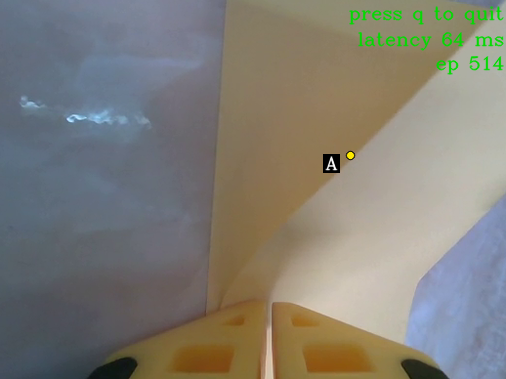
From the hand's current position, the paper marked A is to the right.
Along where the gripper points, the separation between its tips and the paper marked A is 2.7 centimetres.
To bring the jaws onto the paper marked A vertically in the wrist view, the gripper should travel 3.2 centimetres up.
